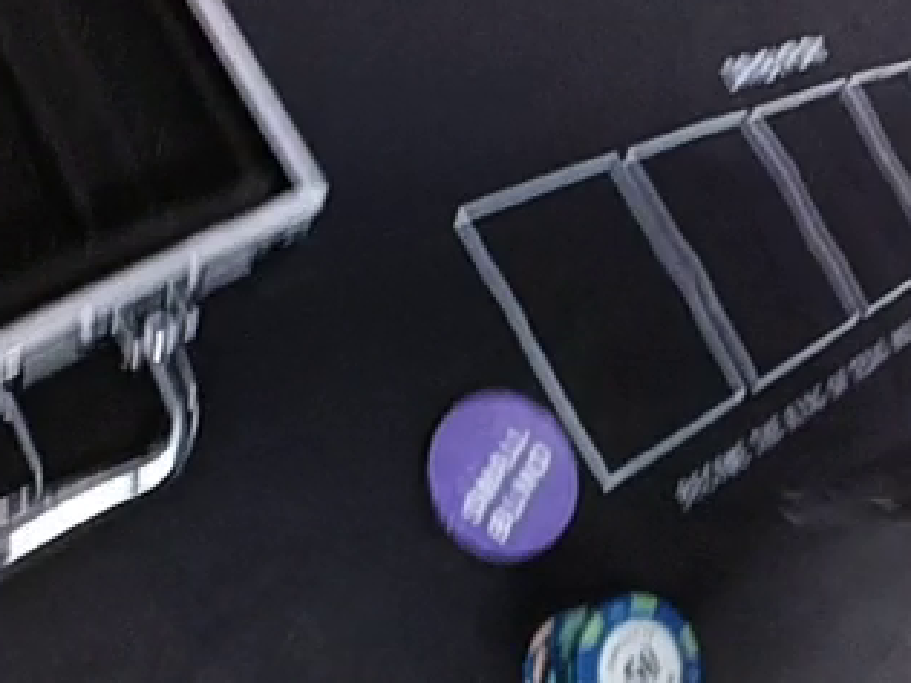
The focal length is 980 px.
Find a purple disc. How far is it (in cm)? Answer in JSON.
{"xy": [503, 459], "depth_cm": 27.9}
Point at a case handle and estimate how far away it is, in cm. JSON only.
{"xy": [27, 520], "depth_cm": 20.4}
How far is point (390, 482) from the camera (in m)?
0.26
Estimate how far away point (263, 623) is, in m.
0.23
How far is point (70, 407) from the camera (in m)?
0.22
